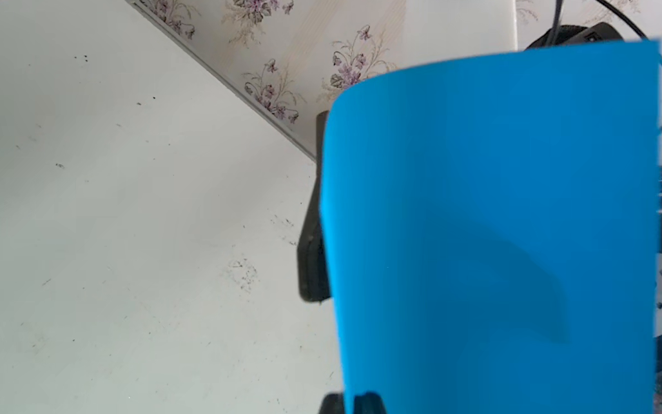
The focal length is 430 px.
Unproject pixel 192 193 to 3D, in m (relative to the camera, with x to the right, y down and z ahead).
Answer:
(-0.171, -0.019, 0.555)

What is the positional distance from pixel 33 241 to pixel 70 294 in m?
0.059

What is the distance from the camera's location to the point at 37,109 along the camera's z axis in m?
0.497

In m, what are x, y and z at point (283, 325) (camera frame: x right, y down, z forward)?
(-0.053, 0.128, 0.526)

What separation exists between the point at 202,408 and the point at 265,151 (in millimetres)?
360

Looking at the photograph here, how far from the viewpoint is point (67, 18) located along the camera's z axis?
600 mm

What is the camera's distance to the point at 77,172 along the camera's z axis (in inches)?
19.03

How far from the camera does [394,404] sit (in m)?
0.111

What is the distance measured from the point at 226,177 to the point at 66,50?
9.91 inches

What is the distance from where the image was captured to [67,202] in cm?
45.9

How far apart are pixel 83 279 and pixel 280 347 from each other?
210 mm

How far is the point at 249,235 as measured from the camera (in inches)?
22.39

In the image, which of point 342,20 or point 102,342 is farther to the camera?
point 342,20

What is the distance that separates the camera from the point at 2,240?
408 mm

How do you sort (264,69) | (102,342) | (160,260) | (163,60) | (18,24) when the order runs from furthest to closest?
(264,69), (163,60), (18,24), (160,260), (102,342)

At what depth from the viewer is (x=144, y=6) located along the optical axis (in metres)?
0.792

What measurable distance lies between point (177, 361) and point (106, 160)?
0.230 metres

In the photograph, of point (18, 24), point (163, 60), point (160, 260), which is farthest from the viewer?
point (163, 60)

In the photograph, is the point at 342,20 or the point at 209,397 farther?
the point at 342,20

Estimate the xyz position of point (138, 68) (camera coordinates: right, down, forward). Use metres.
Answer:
(-0.273, -0.187, 0.623)

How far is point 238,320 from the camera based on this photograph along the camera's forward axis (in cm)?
49.6

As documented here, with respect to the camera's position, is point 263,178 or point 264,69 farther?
point 264,69

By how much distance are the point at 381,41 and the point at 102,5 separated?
0.436m
